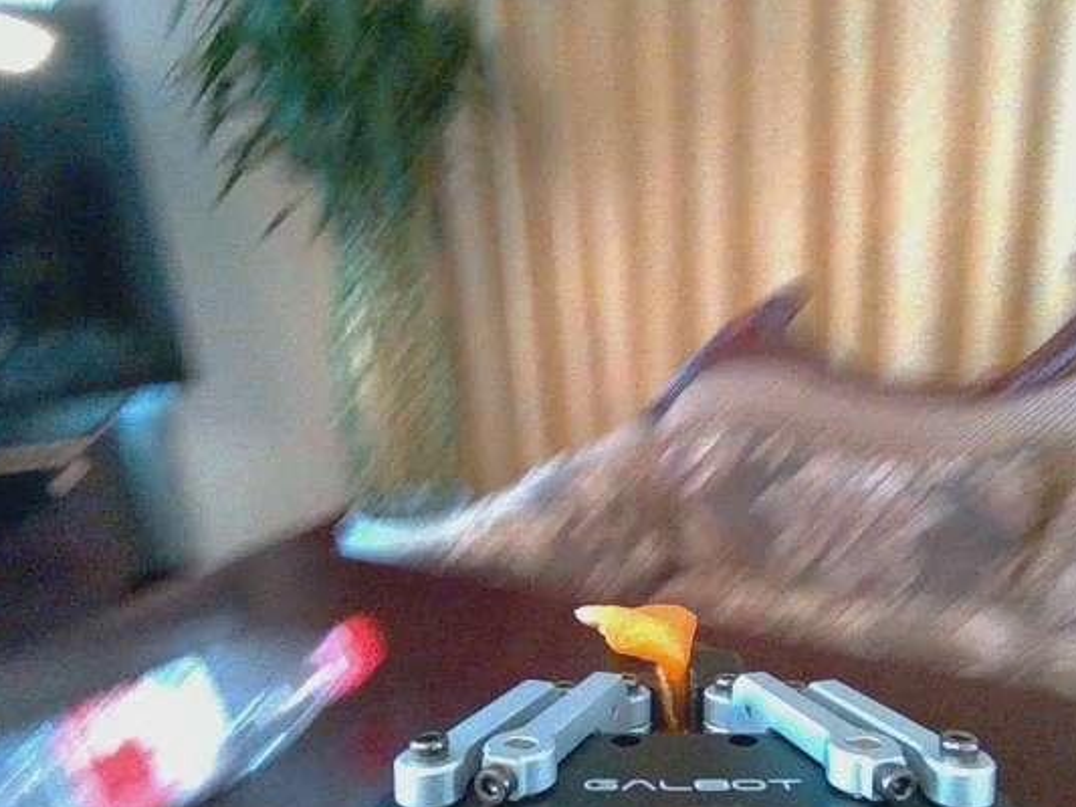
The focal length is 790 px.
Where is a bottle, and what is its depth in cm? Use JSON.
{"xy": [108, 769], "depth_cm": 34.6}
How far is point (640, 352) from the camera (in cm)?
247.4
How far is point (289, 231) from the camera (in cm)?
264.2
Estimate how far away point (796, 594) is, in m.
1.438
